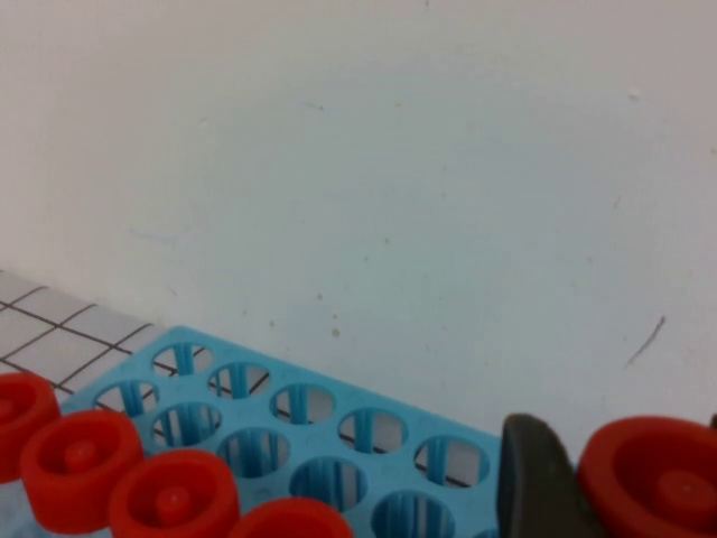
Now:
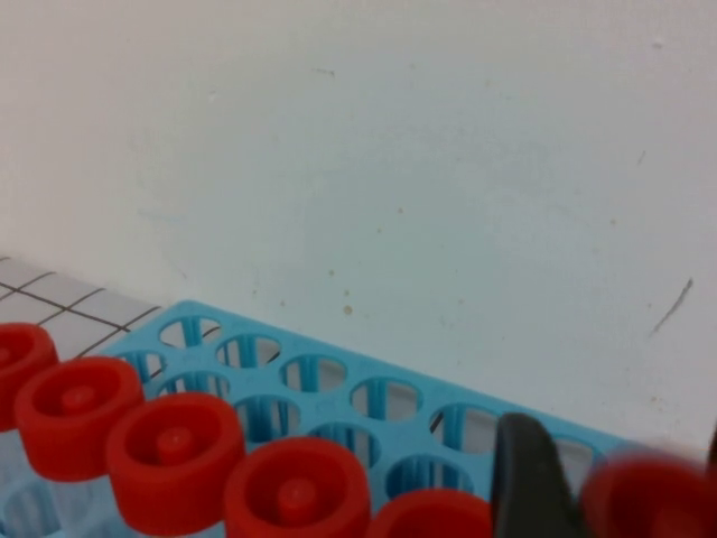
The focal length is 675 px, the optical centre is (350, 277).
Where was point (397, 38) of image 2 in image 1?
[383, 79]
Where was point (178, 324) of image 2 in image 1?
[171, 350]
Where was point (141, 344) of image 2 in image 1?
[135, 373]
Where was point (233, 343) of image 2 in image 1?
[225, 371]
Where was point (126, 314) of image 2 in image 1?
[117, 332]
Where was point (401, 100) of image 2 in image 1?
[387, 137]
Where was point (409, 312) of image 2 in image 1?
[395, 336]
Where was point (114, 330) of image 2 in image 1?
[106, 348]
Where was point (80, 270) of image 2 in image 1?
[71, 286]
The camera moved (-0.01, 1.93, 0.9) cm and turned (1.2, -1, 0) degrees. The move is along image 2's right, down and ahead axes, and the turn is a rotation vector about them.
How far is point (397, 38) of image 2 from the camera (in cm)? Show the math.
Match in image 1: (383, 79)
Lens distortion: small
Corrected for the turn = (383, 79) rotated by (-1.2, 1, 0) degrees = (395, 94)
Parallax in y = 94 - 38 = 56 px
Pixels from centre = 94 - 277 = -183 px
Depth = (focal length * move down - pixels from centre * move ahead) / parallax = (675 * 1.93 - (-183) * 0.9) / 56 = (1302.75 - (-164.7)) / 56 = 1467.45 / 56 = 26.2 cm
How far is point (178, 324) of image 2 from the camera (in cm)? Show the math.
Match in image 1: (171, 350)
Lens distortion: small
Corrected for the turn = (171, 350) rotated by (-1.2, 1, 0) degrees = (183, 364)
Parallax in y = 364 - 324 = 40 px
Pixels from centre = 364 - 277 = 87 px
Depth = (focal length * move down - pixels from centre * move ahead) / parallax = (675 * 1.93 - 87 * 0.9) / 40 = (1302.75 - 78.3) / 40 = 1224.45 / 40 = 30.6 cm
